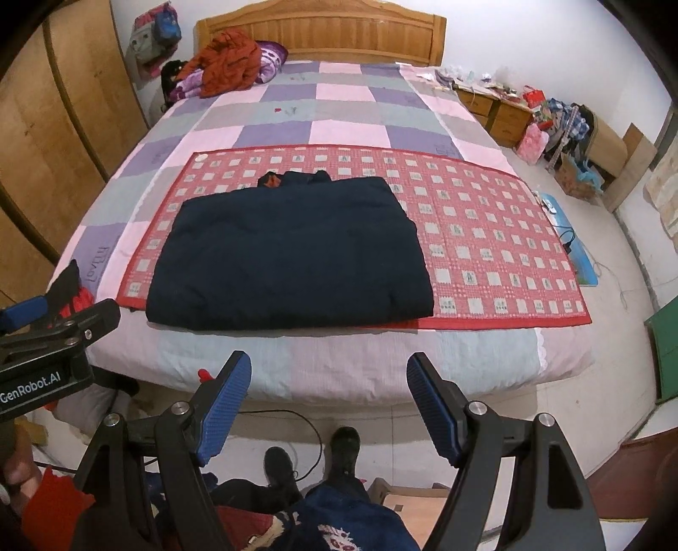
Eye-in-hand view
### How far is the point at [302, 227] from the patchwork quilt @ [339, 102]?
100.4 cm

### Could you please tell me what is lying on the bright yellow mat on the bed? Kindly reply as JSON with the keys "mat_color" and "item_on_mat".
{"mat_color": "red with pale squares, not bright yellow", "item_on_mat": "a dark folded piece of fabric or clothing"}

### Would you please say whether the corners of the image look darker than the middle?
Yes, the corners are darkened, especially at the top left and top right, while the middle is well lit.

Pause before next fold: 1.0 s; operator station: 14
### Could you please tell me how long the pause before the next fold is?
The pause before the next fold is 1.0 s.

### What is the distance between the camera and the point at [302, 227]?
63.7 cm

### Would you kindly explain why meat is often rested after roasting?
Resting lets the juices settle back through the meat, so less liquid runs out when it is carved.

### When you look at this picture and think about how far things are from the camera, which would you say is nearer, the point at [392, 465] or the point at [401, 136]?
The point at [392, 465]

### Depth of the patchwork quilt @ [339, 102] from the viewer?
115.3 cm

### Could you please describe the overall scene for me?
This is a wide-angle view of a bedroom, with a large bed that has a wooden headboard and a checked pastel cover. A dark folded item rests on a patterned mat on the bed, and assorted belongings are piled along the right side of the room. Black gripper arms with blue pads and a person's dark shoes are visible near the bottom.

